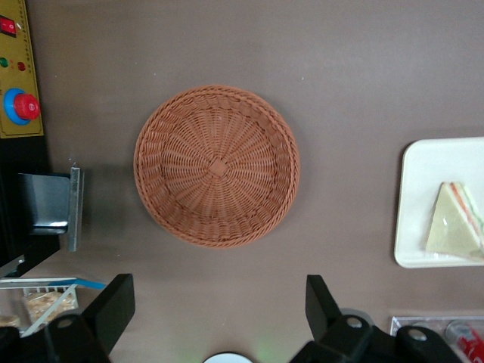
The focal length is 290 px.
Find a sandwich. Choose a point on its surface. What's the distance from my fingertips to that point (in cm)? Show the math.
Where the fingertips would meet: at (222, 279), depth ~ 16.3 cm
Sandwich: at (454, 230), depth ~ 59.1 cm
Forward = object depth - fingertip depth = 59.1 - 16.3 = 42.8 cm
Right of the fingertips ~ 43.9 cm
Down from the fingertips ~ 3.9 cm
Total distance = sqrt(forward**2 + right**2 + down**2) = sqrt(42.8**2 + 43.9**2 + 3.9**2) = 61.4 cm
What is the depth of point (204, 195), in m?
0.57
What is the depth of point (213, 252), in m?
0.62
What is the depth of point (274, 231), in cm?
60.3
